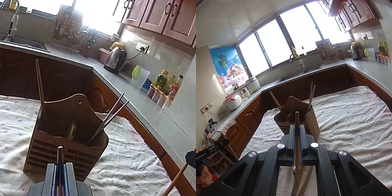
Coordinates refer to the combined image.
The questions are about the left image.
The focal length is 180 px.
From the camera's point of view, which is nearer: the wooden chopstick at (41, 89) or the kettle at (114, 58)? wooden chopstick
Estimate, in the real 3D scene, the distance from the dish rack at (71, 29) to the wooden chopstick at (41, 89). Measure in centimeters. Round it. 141
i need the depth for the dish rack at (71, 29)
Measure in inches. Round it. 63
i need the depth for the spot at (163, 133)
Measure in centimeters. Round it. 79
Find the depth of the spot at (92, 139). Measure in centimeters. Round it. 40
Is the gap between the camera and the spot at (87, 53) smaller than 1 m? no
